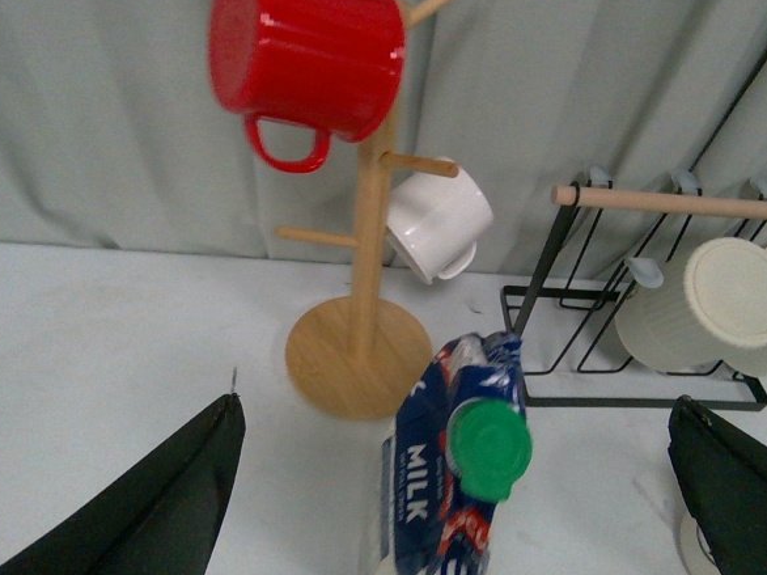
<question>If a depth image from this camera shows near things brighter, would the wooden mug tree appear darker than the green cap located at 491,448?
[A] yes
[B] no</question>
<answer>[A]</answer>
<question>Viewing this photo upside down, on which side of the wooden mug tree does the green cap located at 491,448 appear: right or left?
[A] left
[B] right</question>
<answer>[A]</answer>
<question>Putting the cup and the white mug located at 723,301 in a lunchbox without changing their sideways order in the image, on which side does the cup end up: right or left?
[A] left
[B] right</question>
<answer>[A]</answer>
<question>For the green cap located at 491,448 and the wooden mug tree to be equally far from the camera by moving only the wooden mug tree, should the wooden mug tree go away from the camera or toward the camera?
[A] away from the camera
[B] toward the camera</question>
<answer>[B]</answer>
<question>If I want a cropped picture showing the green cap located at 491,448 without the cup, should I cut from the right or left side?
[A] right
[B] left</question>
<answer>[B]</answer>
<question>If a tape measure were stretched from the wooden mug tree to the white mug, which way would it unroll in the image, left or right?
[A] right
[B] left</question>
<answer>[A]</answer>
